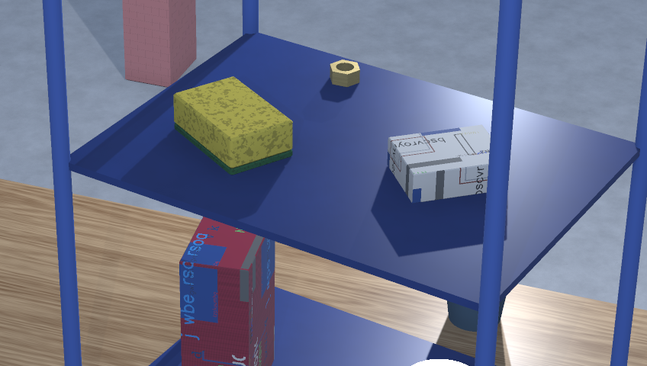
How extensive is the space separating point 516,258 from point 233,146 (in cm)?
26.2

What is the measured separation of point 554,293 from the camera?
81.92 inches

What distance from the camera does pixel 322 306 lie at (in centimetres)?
203.9

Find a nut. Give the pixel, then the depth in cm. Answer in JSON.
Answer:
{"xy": [344, 73], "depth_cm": 183.1}

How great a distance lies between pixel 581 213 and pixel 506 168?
0.708ft

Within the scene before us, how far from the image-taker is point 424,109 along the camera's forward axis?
180.3 centimetres

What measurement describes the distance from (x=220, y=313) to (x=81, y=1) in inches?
118.60

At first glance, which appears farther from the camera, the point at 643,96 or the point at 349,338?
the point at 349,338

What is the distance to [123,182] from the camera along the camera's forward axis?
1.69m

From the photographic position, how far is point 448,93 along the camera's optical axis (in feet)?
6.00

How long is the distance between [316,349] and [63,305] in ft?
0.98

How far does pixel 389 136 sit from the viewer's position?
5.773 feet

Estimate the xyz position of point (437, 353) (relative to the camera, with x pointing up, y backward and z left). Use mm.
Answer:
(-169, -1972, -113)

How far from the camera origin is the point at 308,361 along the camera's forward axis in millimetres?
1958

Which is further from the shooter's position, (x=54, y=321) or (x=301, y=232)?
(x=54, y=321)

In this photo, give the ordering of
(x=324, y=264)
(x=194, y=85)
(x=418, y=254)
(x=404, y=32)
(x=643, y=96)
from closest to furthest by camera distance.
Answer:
(x=418, y=254) → (x=643, y=96) → (x=194, y=85) → (x=324, y=264) → (x=404, y=32)

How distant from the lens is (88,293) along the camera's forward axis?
2066 mm

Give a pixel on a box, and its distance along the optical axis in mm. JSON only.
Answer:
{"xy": [227, 297], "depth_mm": 1809}

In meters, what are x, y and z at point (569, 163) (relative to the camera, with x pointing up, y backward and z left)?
(0.017, -1.724, -0.213)
